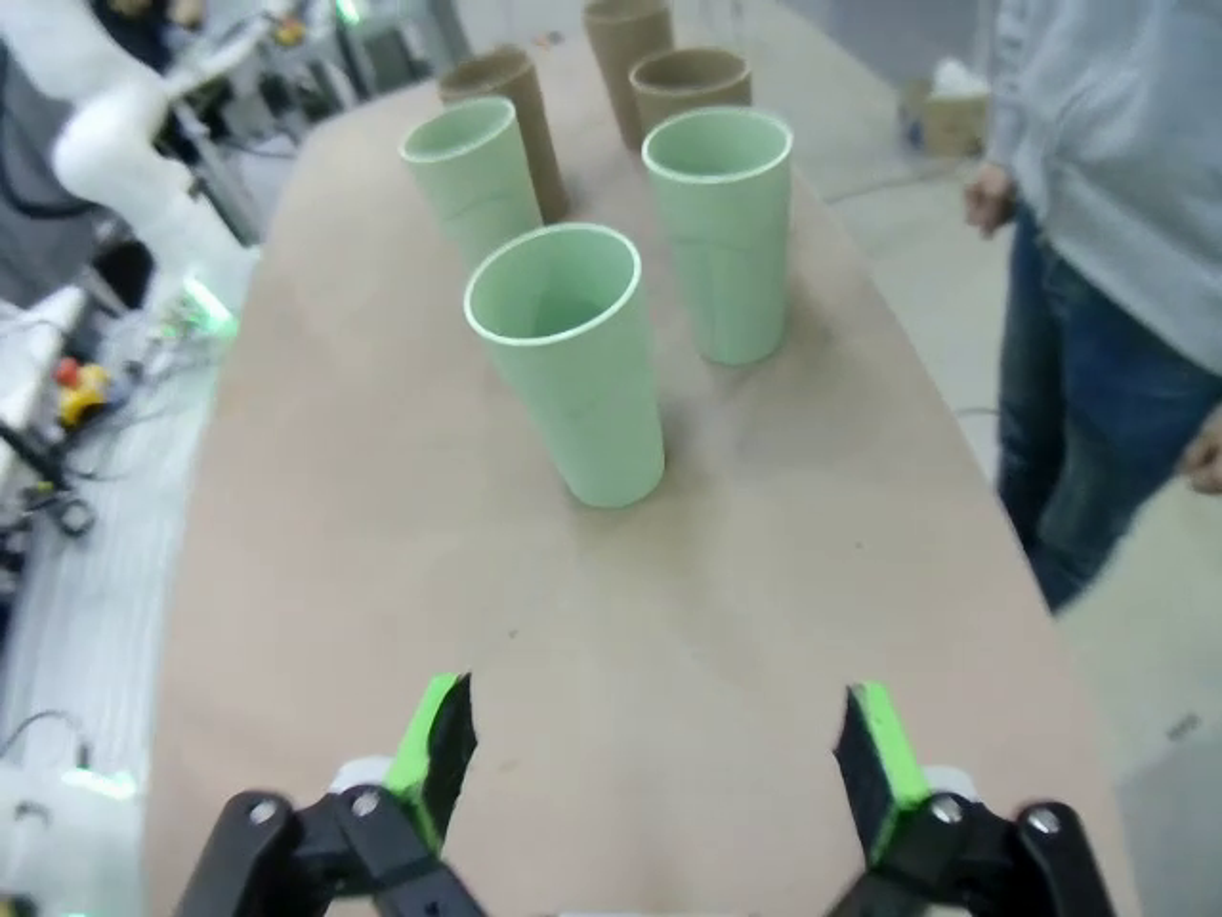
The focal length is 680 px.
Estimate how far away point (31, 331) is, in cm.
93.8
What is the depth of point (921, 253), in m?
1.802
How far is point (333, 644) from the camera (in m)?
0.422
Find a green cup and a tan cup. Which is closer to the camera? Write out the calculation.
Green cup: at (554, 304), depth ≈ 37.6 cm
Tan cup: at (503, 71), depth ≈ 53.2 cm
Compare the depths: 37.6 < 53.2
Answer: green cup
